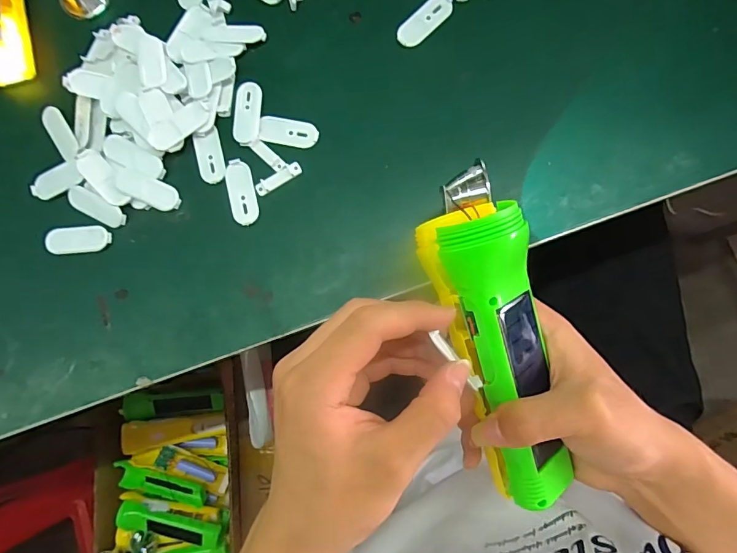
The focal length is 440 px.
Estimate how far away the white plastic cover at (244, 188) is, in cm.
33.2
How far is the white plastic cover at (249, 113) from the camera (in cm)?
33.6
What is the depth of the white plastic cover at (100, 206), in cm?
33.7
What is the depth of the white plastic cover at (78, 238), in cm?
33.2
